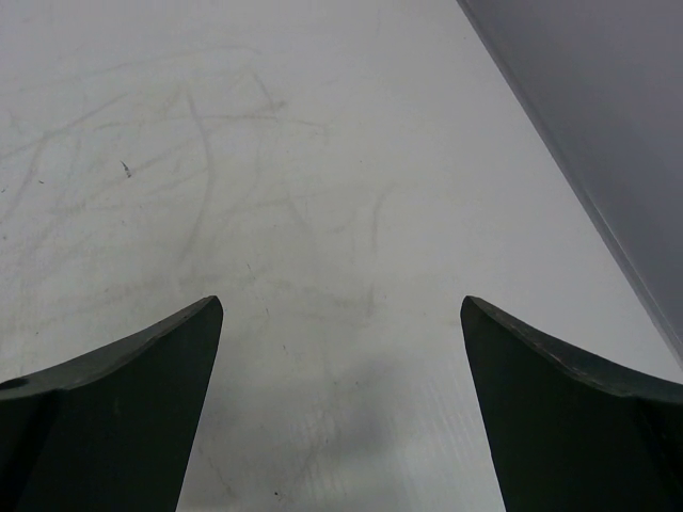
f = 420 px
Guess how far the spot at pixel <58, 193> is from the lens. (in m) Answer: 0.235
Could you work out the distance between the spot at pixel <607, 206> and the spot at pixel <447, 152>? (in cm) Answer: 12.2
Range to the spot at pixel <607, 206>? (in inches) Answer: 11.7
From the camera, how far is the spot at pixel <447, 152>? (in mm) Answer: 297
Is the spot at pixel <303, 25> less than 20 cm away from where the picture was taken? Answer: no
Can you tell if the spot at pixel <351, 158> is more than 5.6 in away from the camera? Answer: yes
